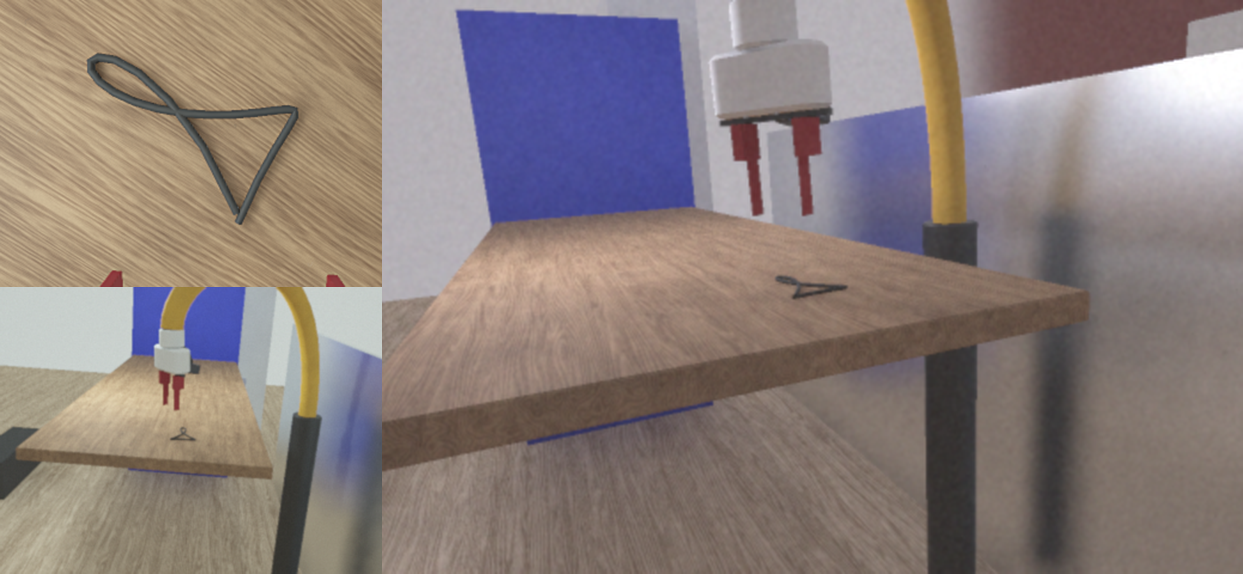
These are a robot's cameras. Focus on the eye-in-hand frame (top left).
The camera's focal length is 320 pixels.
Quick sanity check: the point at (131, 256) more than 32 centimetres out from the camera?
No
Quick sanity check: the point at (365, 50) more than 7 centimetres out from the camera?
Yes
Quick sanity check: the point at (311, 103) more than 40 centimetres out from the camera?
No
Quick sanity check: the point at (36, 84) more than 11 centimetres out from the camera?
Yes
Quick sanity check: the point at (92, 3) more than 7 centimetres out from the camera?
Yes
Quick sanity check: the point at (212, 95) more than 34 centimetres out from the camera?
No
